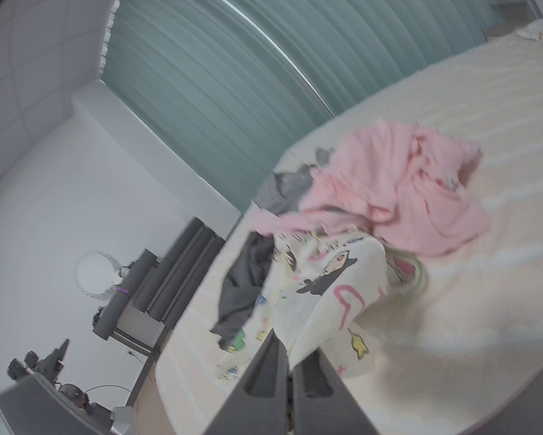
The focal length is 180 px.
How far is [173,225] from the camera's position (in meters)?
2.231

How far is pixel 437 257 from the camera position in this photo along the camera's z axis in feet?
0.494

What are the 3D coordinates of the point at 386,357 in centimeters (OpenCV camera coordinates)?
(11.0, 13.4, 12.7)

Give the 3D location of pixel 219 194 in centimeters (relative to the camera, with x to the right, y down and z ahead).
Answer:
(-70.2, -31.4, 241.2)

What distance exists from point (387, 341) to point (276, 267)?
0.183 m

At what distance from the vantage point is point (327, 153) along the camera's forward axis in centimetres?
30.1

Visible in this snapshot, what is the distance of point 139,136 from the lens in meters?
1.877

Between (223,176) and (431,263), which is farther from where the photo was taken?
(223,176)

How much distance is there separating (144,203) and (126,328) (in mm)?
1474

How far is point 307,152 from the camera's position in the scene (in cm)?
85.7

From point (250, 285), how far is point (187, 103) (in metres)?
1.964

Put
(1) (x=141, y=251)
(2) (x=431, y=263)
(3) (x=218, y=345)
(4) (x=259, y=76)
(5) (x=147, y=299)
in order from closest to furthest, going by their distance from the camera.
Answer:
(2) (x=431, y=263)
(3) (x=218, y=345)
(4) (x=259, y=76)
(5) (x=147, y=299)
(1) (x=141, y=251)

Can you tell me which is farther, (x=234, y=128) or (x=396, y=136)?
(x=234, y=128)

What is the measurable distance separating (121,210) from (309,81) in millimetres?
2351

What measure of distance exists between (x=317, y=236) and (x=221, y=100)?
1692 millimetres

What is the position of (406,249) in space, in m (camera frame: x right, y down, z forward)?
(0.143, 0.032, 0.162)

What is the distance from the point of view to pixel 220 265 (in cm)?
67.7

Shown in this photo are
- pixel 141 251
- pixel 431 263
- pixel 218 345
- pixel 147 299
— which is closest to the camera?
pixel 431 263

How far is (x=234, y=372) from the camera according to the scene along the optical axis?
237 millimetres

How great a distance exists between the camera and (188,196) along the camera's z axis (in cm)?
213.3

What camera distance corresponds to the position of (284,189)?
0.340 m

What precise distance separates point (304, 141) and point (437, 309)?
114.4 cm

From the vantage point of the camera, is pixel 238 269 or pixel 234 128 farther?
pixel 234 128
